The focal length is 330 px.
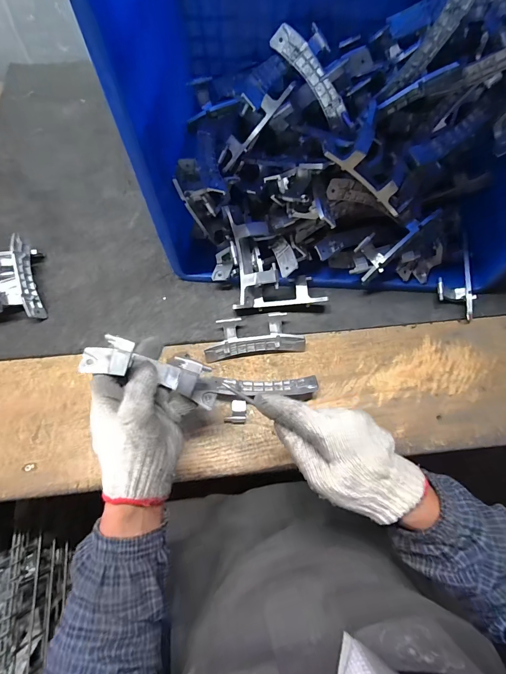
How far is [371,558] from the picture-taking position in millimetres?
415

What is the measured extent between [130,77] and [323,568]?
0.618 metres

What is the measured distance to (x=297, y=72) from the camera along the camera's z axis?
1.474 ft

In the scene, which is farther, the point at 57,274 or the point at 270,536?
the point at 57,274

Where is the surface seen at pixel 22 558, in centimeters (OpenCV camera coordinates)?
(-44.1, 42.3, 62.2)

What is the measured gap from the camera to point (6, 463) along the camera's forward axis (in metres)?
0.448

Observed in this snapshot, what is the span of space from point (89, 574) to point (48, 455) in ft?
0.678

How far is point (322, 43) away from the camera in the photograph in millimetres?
440

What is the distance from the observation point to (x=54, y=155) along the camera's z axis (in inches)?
28.56

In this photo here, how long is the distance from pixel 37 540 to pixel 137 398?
0.566 m

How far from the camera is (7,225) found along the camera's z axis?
0.621 m

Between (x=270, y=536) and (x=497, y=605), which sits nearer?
(x=497, y=605)

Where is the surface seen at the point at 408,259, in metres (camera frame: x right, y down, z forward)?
(0.247, -0.123, 0.517)

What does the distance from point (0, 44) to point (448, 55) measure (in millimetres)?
1043

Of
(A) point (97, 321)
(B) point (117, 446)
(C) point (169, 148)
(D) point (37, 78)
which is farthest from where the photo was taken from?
(D) point (37, 78)

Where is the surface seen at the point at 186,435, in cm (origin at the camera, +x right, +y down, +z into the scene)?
(-9.5, 14.1, 46.4)

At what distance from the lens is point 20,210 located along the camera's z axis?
64.1 cm

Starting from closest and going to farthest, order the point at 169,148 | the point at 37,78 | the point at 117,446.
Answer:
the point at 117,446
the point at 169,148
the point at 37,78

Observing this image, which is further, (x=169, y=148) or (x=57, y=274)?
(x=57, y=274)

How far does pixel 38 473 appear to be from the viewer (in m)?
0.439

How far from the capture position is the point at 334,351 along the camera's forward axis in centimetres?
51.2

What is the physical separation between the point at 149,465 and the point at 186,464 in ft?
0.469

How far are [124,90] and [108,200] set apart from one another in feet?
1.304
